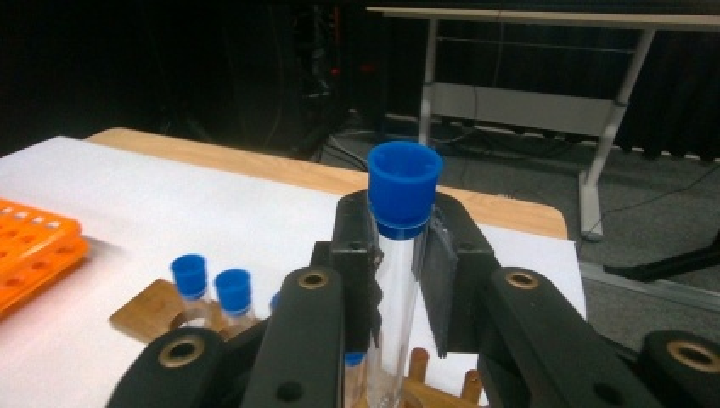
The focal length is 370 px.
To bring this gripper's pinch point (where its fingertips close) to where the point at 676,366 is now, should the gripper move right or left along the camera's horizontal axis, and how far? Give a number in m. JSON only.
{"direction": "right", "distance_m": 0.036}

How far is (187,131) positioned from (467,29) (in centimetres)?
133.6

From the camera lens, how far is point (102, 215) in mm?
436

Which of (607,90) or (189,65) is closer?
(189,65)

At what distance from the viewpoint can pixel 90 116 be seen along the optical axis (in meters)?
1.32

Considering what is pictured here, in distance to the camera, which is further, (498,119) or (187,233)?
(498,119)

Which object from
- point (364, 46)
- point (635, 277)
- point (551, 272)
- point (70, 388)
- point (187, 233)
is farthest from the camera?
point (364, 46)

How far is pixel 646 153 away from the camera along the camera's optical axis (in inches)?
72.05

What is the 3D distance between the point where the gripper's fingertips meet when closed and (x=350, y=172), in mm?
442

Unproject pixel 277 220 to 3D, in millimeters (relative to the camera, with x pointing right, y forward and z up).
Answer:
(-93, 421, -19)

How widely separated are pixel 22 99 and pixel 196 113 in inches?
23.42

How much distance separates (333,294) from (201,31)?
1.65m

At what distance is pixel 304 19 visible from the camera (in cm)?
195.9

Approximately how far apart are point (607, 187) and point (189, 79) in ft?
6.14

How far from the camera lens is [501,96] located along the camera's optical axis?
1.60m

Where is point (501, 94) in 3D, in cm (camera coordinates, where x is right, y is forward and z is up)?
(61.8, 159.3, 47.1)

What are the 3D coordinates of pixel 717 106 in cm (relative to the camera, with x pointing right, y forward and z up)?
(157.9, 161.9, 42.7)

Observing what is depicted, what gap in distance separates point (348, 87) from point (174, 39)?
0.99 meters

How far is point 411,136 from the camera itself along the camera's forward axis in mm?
2085

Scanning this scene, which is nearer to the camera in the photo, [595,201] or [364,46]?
[595,201]

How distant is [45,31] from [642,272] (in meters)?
2.00

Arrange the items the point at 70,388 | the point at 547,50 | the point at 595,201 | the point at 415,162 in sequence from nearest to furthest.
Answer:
1. the point at 415,162
2. the point at 70,388
3. the point at 595,201
4. the point at 547,50

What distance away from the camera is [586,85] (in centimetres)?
168.4

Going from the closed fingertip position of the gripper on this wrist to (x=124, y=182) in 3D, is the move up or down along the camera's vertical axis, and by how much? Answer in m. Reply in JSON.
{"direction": "up", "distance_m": 0.034}

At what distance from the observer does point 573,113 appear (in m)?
1.52

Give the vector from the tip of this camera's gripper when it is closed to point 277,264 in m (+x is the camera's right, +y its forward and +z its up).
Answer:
(-0.088, 0.249, -0.053)

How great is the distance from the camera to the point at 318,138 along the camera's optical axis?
6.408 ft
